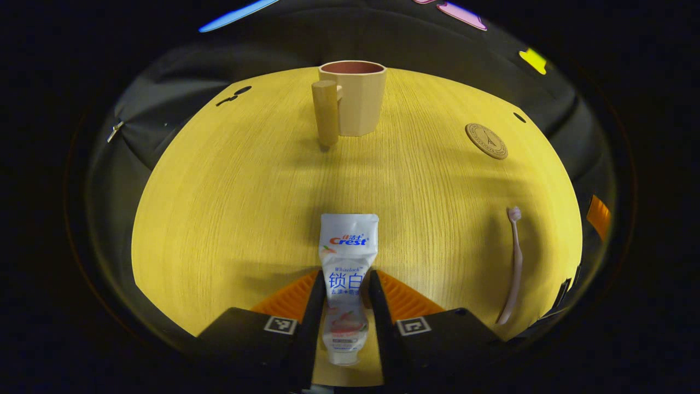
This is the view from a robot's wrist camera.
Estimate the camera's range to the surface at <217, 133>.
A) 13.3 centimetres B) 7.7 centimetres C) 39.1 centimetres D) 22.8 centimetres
D
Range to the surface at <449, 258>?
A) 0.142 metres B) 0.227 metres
A
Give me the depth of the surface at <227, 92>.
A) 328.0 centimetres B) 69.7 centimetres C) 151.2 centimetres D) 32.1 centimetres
D
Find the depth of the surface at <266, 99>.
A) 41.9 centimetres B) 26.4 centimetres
B
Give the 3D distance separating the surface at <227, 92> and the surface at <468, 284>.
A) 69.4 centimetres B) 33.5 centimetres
A
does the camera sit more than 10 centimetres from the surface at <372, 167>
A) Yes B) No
A
